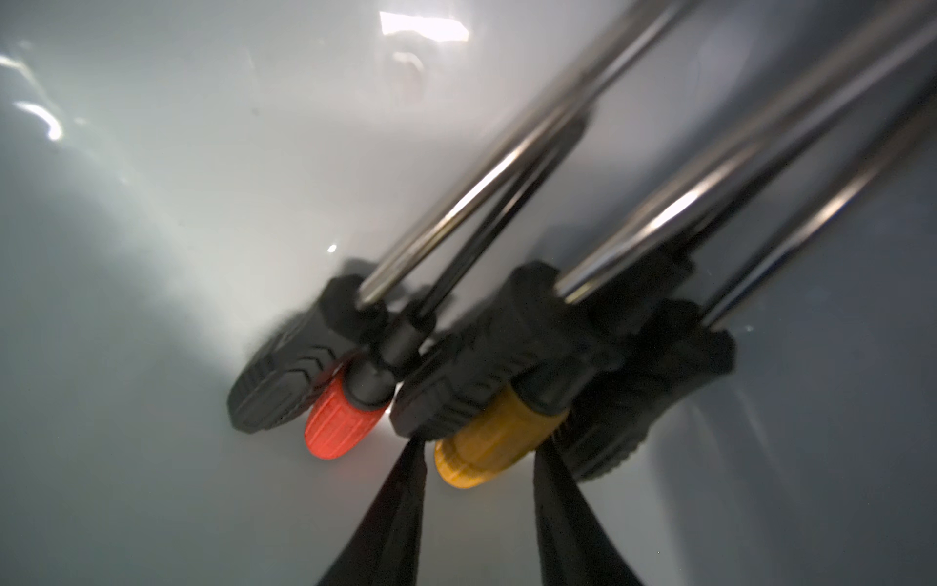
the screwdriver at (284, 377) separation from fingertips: 0.061 m
